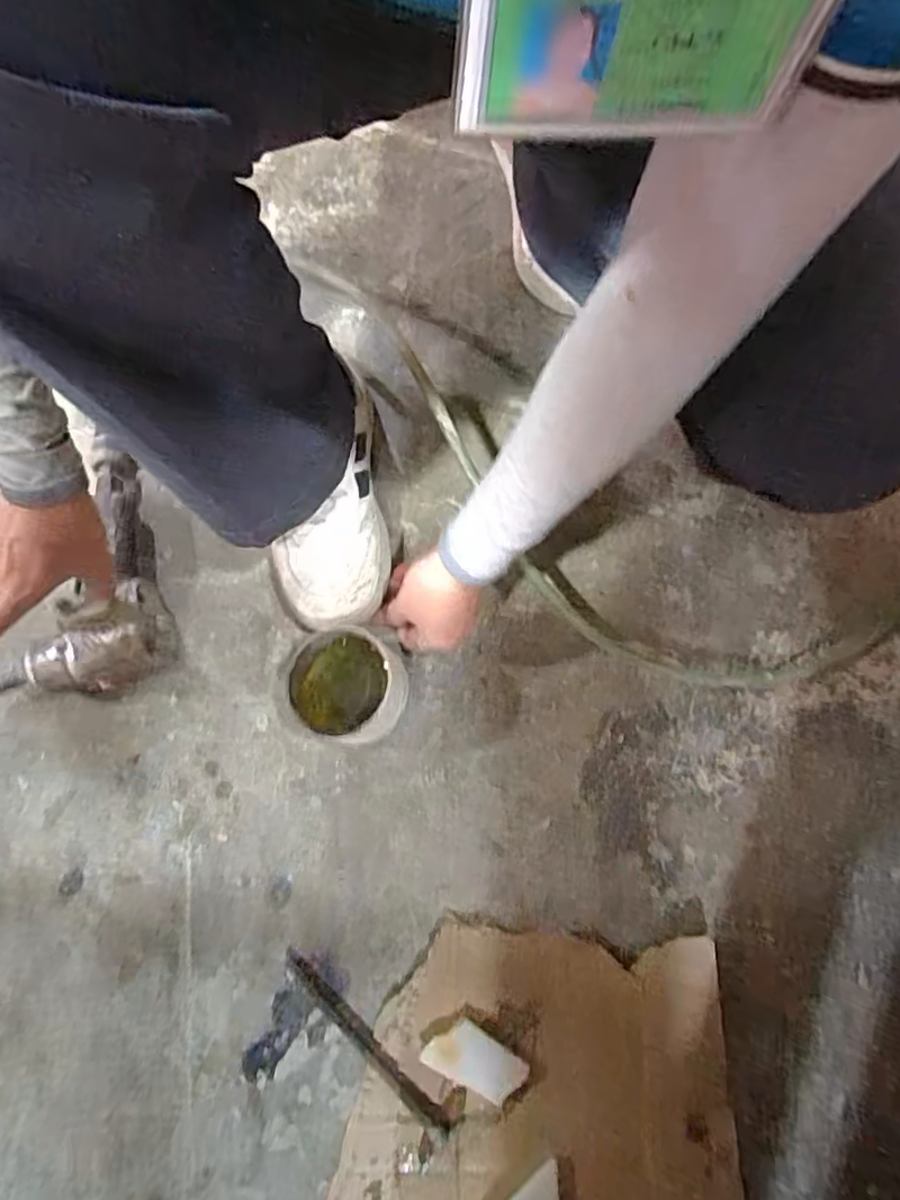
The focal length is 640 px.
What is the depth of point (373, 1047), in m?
0.441
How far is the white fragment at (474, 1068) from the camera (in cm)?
43.6
